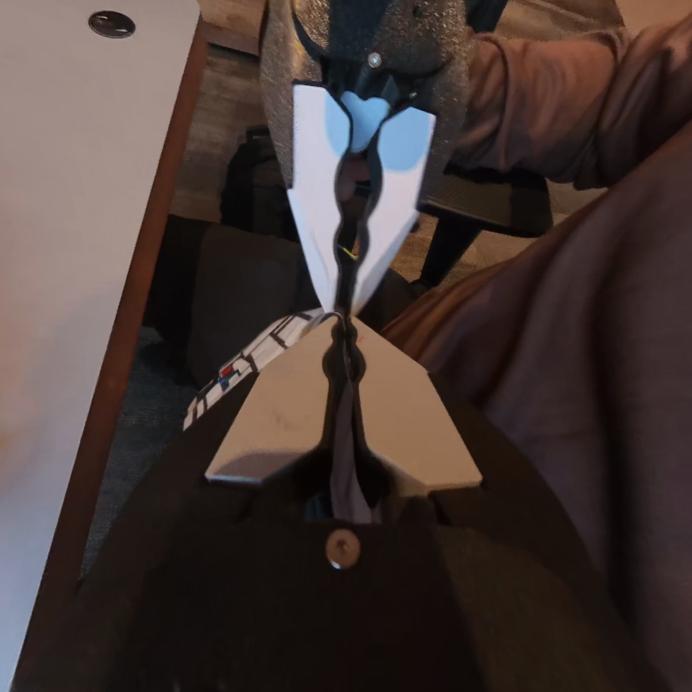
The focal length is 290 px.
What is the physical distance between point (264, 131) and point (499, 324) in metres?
1.164

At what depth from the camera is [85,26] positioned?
0.244 m

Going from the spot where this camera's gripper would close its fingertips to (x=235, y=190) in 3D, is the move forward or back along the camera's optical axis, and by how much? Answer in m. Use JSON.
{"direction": "forward", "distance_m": 0.424}

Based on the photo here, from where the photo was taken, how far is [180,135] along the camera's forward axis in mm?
251

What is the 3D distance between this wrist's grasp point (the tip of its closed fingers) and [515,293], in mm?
113

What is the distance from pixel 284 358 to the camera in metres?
0.102

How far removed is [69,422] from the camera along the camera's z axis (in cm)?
16.1

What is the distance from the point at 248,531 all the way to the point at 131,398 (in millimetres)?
907

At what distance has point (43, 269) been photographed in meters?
0.182

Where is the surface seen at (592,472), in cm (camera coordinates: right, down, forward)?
(10.4, 5.3, 12.3)

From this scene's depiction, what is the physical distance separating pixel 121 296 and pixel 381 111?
7.39 inches

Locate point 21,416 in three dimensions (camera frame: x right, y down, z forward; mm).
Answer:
(-176, 38, 157)

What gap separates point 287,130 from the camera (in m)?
0.126

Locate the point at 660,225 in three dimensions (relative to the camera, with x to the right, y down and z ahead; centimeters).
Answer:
(14.0, -5.4, 13.0)

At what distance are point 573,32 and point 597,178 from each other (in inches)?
108.74

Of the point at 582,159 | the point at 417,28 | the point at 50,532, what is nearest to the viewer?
the point at 417,28

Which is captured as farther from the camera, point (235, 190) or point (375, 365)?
point (235, 190)

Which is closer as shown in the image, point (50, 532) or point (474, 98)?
point (50, 532)

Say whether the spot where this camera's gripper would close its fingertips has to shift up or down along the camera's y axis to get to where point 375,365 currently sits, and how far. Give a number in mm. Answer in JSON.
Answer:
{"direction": "down", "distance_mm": 22}

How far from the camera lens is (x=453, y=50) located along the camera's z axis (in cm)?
12.3

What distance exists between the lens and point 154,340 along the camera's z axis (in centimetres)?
81.3

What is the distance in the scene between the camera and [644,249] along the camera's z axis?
131 millimetres

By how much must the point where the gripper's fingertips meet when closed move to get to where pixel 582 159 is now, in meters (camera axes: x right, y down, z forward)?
(0.222, -0.160, 0.120)

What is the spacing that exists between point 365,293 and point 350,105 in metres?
0.091

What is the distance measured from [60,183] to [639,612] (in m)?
0.376

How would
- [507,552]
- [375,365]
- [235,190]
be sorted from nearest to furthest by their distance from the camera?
[507,552]
[375,365]
[235,190]
